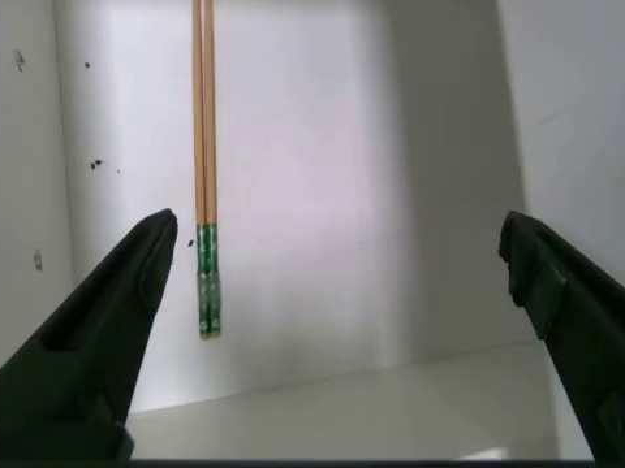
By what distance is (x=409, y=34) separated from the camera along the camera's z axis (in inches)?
13.40

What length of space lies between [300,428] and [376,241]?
0.145 m

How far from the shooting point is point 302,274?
12.11 inches

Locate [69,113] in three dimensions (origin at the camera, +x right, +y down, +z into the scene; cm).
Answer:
(-16.5, -8.2, 28.4)

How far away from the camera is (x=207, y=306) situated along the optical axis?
0.954 ft

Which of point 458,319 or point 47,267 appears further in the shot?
point 458,319

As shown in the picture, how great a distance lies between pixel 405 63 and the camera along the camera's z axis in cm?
33.8

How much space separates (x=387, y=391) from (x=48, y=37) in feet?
1.028

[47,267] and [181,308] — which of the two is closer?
[47,267]

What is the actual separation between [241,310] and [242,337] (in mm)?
19

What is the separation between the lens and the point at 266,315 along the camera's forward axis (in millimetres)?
300

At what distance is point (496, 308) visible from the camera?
0.335 metres

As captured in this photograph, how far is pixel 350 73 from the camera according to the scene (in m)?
0.329

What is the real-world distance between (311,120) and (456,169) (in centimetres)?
12.3

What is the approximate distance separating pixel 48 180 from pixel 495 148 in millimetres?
321

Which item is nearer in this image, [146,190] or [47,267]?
[47,267]

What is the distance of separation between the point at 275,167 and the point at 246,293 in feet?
0.307

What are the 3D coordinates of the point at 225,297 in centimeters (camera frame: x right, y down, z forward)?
(-6.1, 4.4, 29.5)

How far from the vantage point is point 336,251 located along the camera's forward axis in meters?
0.315

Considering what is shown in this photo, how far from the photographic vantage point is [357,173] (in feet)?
1.061

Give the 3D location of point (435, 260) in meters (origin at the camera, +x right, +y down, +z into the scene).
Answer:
(0.095, 0.021, 0.331)
